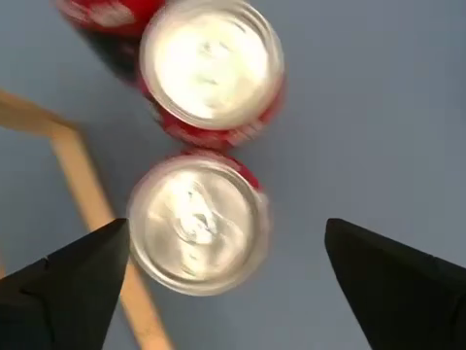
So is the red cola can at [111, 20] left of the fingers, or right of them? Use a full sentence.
Relative to the gripper, the red cola can at [111, 20] is on the left.
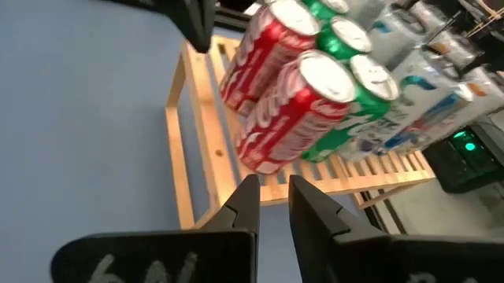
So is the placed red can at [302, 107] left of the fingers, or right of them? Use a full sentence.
Relative to the gripper, the placed red can at [302, 107] is on the right.
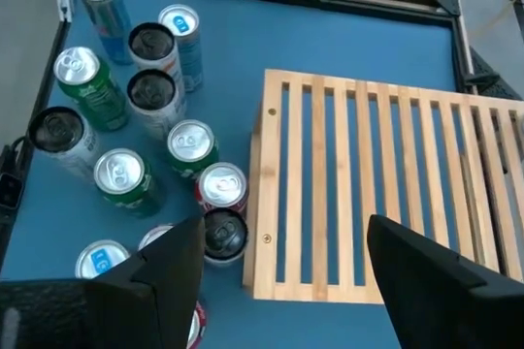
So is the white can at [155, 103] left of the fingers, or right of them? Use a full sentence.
Relative to the gripper, the white can at [155, 103] is on the left.
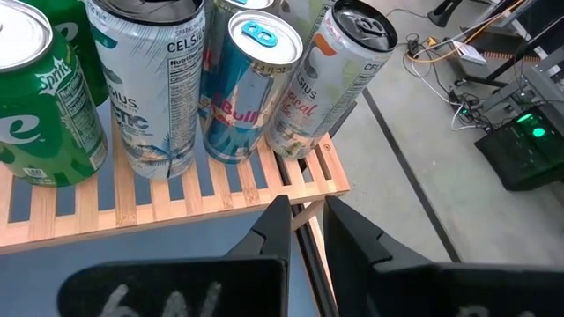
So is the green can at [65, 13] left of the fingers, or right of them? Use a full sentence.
Relative to the gripper, the green can at [65, 13] is on the left.
